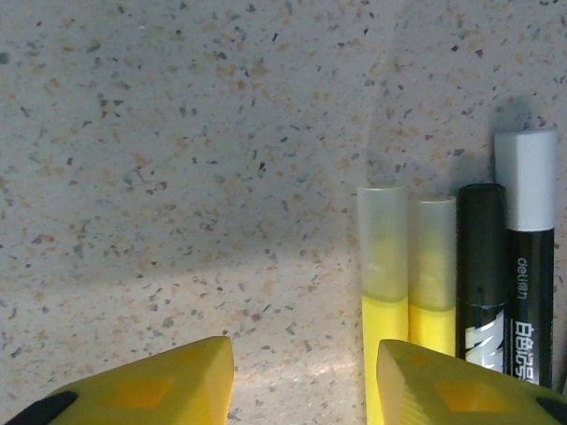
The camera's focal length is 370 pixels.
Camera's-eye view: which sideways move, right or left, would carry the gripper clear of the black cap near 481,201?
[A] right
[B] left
B
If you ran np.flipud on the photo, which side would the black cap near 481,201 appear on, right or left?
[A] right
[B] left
A
